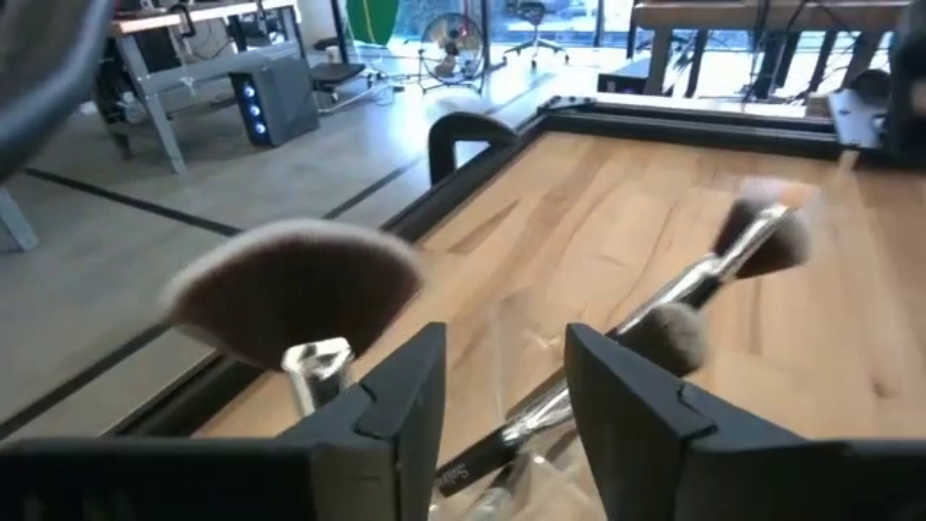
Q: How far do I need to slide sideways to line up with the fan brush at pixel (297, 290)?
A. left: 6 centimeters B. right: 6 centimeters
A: A
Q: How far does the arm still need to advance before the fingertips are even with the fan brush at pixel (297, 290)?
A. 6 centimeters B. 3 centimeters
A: B
